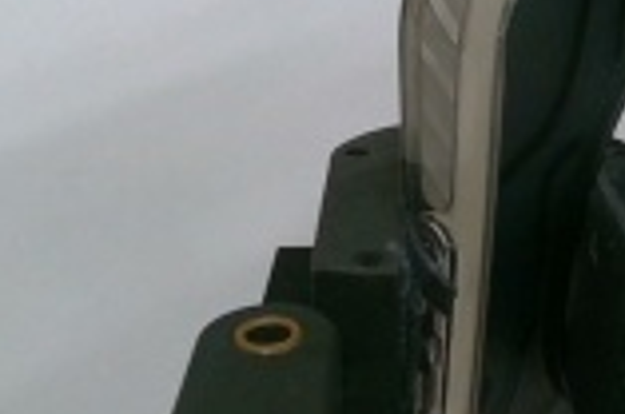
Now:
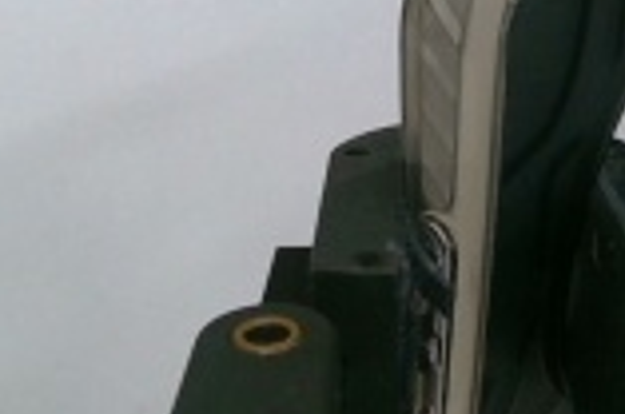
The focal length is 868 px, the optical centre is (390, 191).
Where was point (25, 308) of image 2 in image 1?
[29, 310]
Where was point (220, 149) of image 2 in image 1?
[244, 140]
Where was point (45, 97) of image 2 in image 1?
[60, 84]
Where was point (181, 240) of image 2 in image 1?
[197, 238]
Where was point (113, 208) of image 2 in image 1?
[127, 204]
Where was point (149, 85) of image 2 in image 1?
[170, 72]
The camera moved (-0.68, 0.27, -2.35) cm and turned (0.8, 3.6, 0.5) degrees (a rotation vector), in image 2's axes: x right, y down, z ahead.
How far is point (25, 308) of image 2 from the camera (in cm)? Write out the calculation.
In image 1: (29, 310)
Lens distortion: small
With the camera's turn undone = (29, 310) rotated by (-0.8, -3.6, -0.5) degrees = (-36, 329)
Shift in x = -36 - 25 = -61 px
Pixels from centre = -36 - 390 = -426 px
Depth = (focal length * move right - pixels from centre * move ahead) / shift = (868 * (-0.68) - (-426) * (-2.35)) / (-61) = (-590.24 - 1001.1) / (-61) = -1591.34 / (-61) = 26.1 cm
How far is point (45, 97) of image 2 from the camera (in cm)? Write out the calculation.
In image 1: (60, 84)
Lens distortion: small
With the camera's turn undone = (60, 84) rotated by (-0.8, -3.6, -0.5) degrees = (-4, 97)
Shift in x = -4 - 45 = -49 px
Pixels from centre = -4 - 390 = -394 px
Depth = (focal length * move right - pixels from centre * move ahead) / shift = (868 * (-0.68) - (-394) * (-2.35)) / (-49) = (-590.24 - 925.9) / (-49) = -1516.14 / (-49) = 30.9 cm
